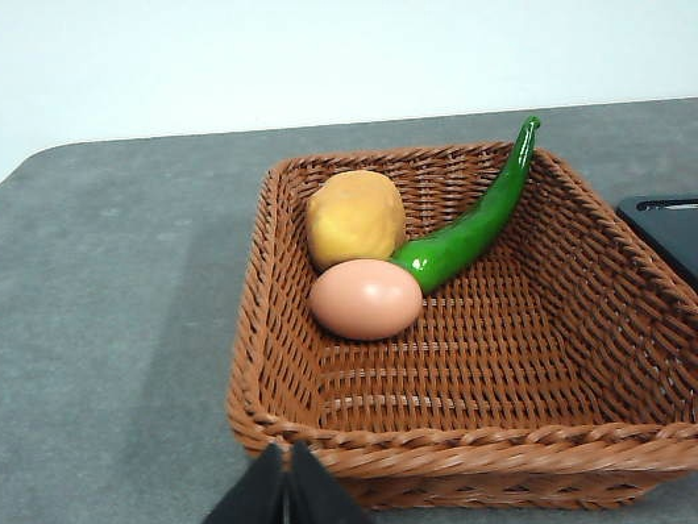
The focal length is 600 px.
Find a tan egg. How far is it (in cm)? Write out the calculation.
Pixel: (368, 298)
Endpoints: (308, 300), (423, 300)
Size in the image = 423 − 308 = 115 px
Real size ≈ 6.0 cm
Depth = focal length × real size ÷ size in the image = 600 × 6.0 ÷ 115 = 31.3 cm
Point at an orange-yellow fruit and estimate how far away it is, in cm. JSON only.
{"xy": [356, 217], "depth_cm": 34.6}
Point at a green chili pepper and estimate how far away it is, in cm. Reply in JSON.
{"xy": [468, 224], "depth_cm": 37.2}
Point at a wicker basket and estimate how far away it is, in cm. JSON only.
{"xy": [474, 441], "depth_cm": 19.7}
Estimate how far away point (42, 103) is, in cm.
67.1
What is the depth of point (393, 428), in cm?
27.3
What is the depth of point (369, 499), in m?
0.234
